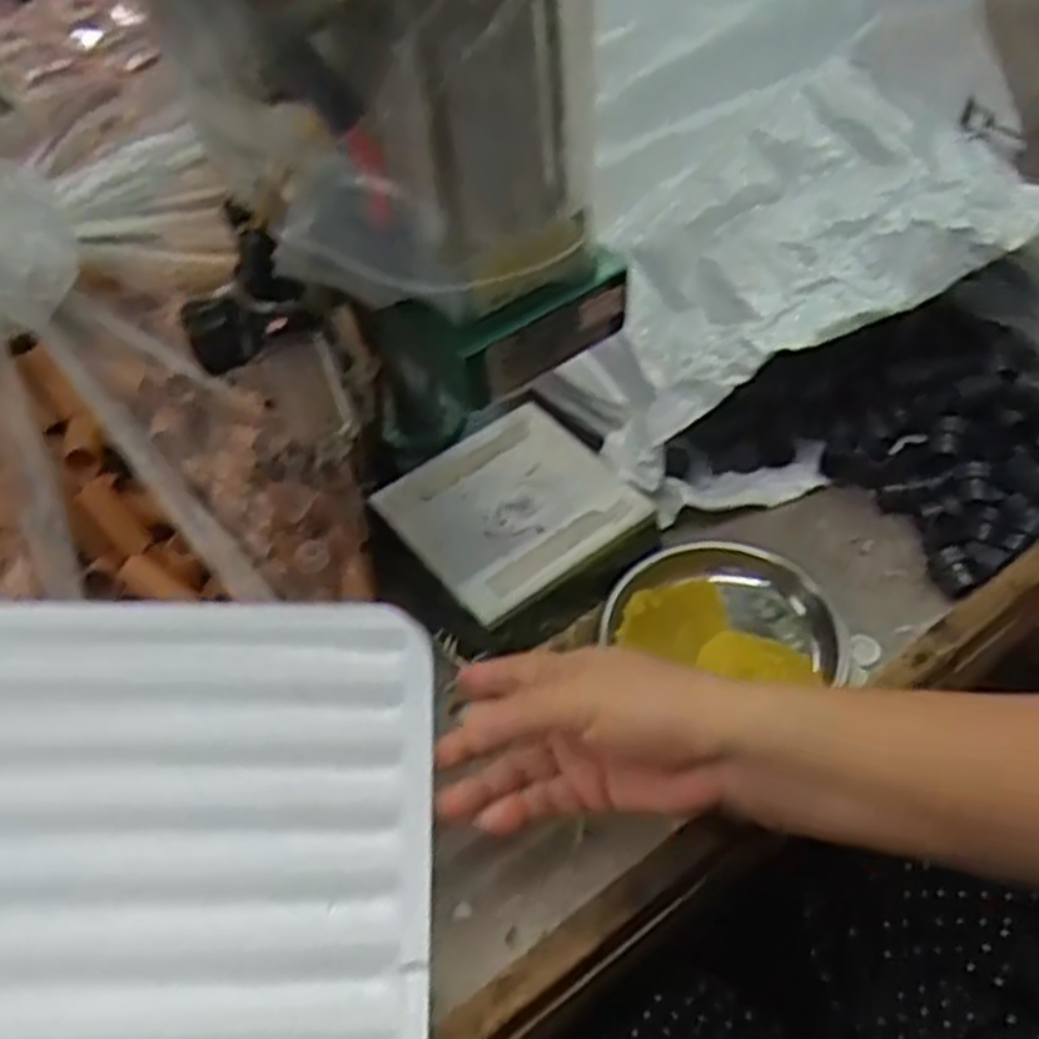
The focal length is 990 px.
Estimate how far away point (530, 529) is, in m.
0.555
